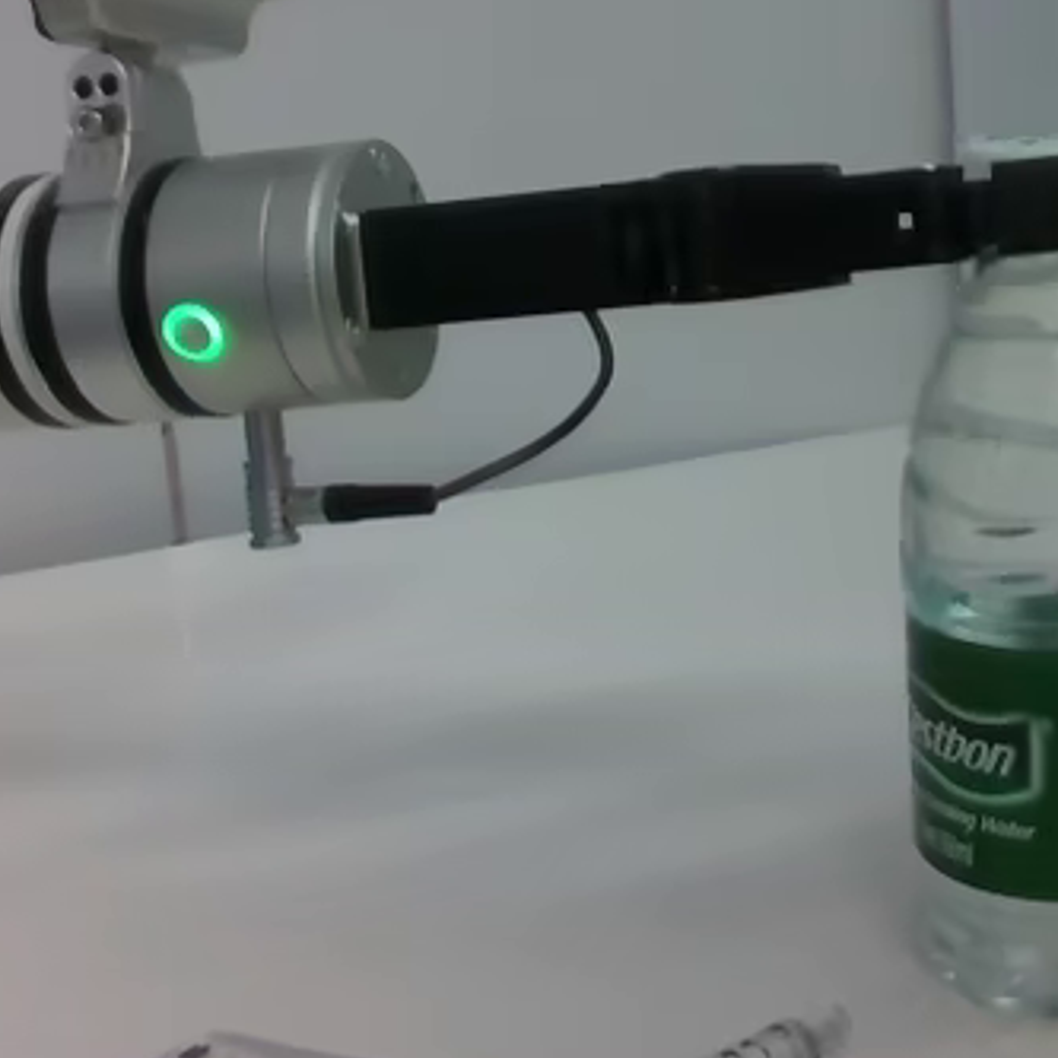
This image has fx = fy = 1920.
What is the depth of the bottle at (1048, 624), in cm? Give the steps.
Actual size: about 17.6 cm
Endpoints: (1044, 141), (1052, 1015)
Apparent size = sqrt((1052 - 1044)^2 + (1015 - 141)^2) = 874 px
Depth = focal length * actual size / apparent size = 1920 * 17.6 / 874 = 38.7 cm
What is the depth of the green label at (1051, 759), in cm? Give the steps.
Actual size: about 5.1 cm
Endpoints: (1051, 649), (1051, 900)
Apparent size = 900 - 649 = 251 px
Depth = focal length * actual size / apparent size = 1920 * 5.1 / 251 = 39.0 cm
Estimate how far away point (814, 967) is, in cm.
41.9
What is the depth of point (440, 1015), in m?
0.41
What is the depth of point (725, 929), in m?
0.44
